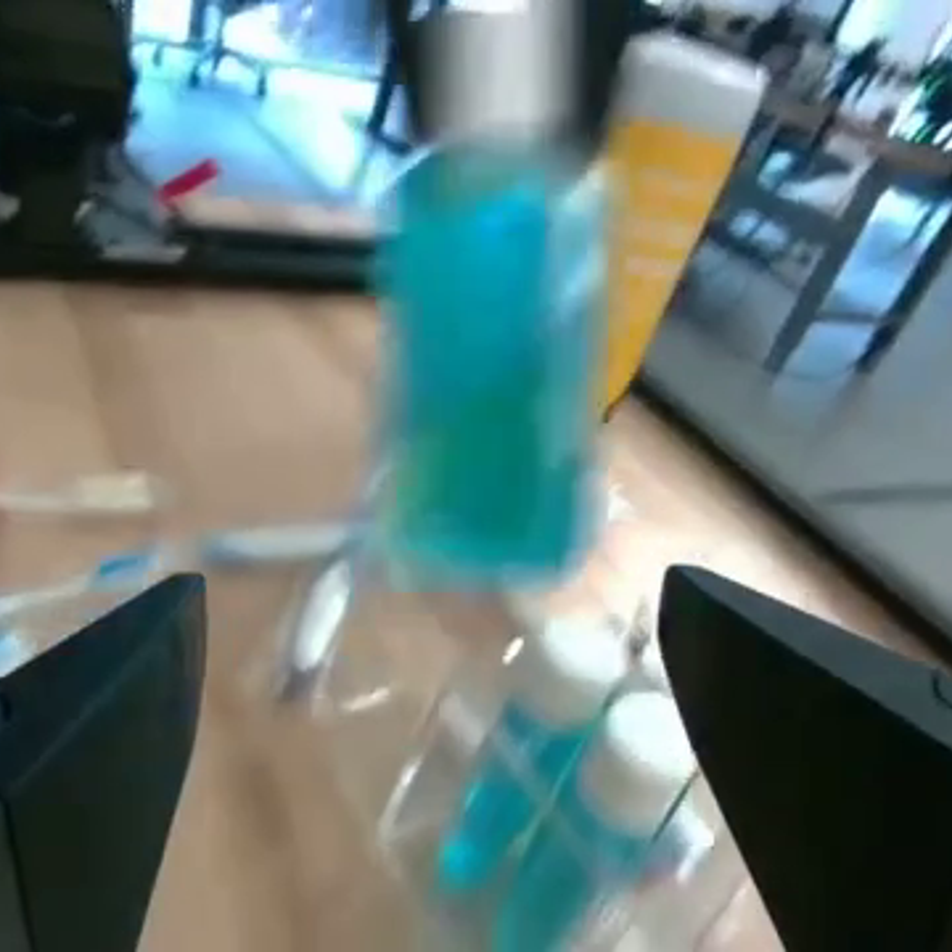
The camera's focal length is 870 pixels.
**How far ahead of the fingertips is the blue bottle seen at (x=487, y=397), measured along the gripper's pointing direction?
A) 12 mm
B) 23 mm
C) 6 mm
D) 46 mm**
B

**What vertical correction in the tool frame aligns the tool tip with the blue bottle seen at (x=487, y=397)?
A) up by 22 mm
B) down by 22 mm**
A

